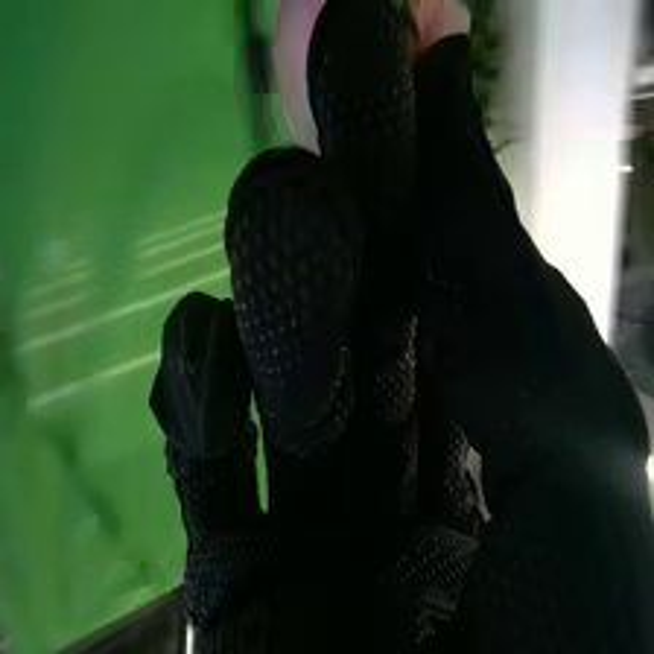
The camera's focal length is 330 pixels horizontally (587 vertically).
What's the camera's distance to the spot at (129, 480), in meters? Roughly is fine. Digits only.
1.10

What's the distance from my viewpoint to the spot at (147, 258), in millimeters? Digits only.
1023

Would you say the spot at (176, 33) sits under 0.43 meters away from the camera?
No

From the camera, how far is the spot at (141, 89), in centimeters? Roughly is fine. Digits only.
95

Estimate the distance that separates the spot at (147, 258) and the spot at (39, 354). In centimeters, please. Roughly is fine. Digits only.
34

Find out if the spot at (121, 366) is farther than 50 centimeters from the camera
Yes

